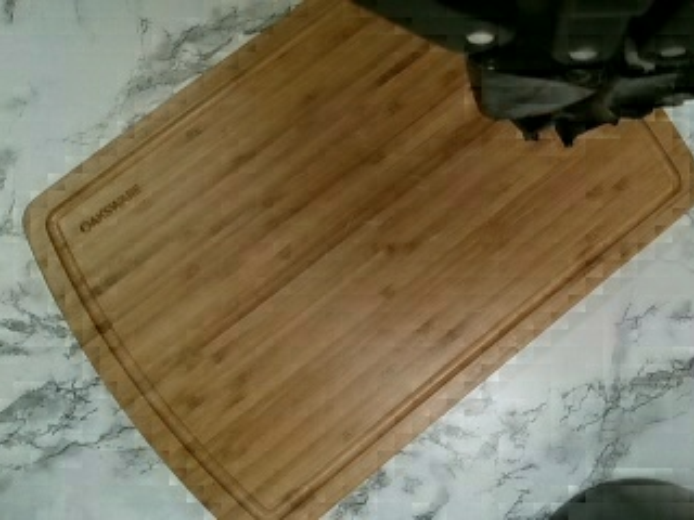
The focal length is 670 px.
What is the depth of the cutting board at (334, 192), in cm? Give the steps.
True size ≈ 29.2 cm
Edges: (226, 61), (487, 376)
Size in pixels = sqrt((487 - 226)^2 + (376 - 61)^2) = 409 px
Depth = focal length * true size / size in pixels = 670 * 29.2 / 409 = 47.8 cm
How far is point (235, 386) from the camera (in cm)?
44.7
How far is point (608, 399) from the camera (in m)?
0.462
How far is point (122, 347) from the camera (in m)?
0.451
